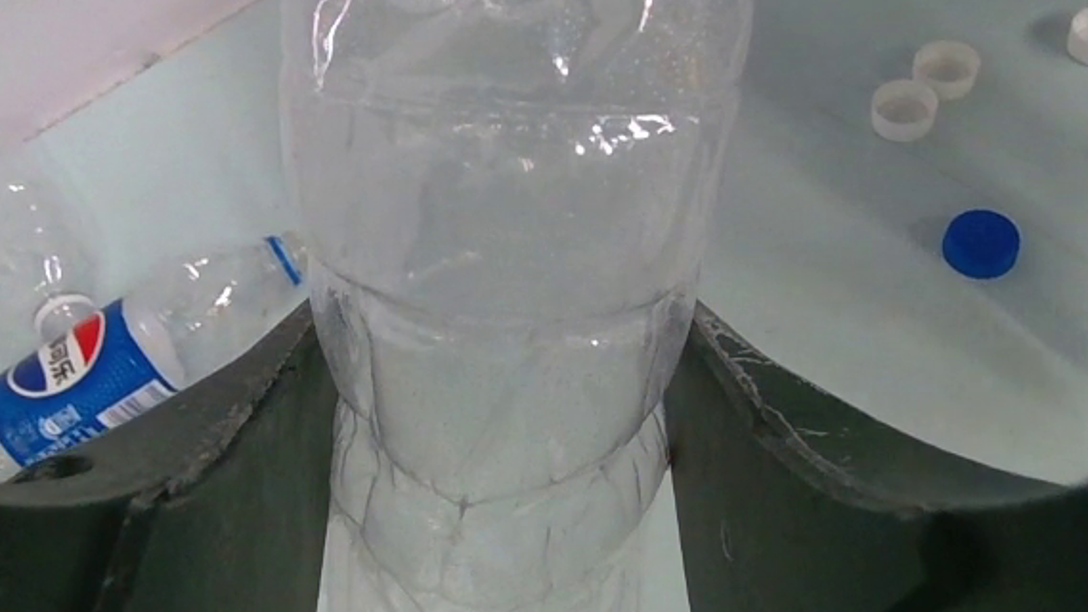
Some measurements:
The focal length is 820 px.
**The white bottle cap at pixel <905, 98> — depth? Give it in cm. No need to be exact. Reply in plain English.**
The white bottle cap at pixel <905, 98> is at a depth of 42 centimetres.

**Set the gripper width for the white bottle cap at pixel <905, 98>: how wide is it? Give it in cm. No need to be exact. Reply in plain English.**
The white bottle cap at pixel <905, 98> measures 3 centimetres across.

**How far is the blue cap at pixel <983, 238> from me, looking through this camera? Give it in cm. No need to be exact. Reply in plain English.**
The estimated depth of the blue cap at pixel <983, 238> from the camera is 36 centimetres.

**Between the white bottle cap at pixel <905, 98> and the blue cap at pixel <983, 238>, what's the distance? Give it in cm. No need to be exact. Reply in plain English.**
Between the white bottle cap at pixel <905, 98> and the blue cap at pixel <983, 238>, the distance is 9 centimetres.

